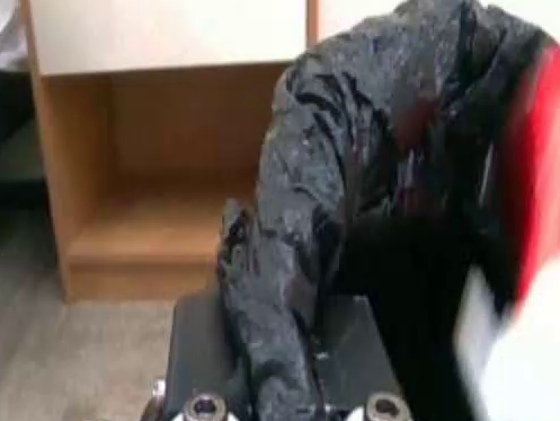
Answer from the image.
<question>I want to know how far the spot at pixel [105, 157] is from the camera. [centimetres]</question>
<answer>approximately 98.4 centimetres</answer>
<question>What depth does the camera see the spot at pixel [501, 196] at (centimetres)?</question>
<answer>approximately 17.9 centimetres</answer>
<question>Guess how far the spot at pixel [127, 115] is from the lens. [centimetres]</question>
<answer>approximately 105.1 centimetres</answer>
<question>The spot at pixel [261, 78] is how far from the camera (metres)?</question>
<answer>approximately 1.008 metres</answer>
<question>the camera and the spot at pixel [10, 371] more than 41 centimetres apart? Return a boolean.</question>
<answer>true</answer>
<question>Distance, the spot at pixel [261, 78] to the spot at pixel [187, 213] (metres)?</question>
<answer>approximately 0.236 metres</answer>
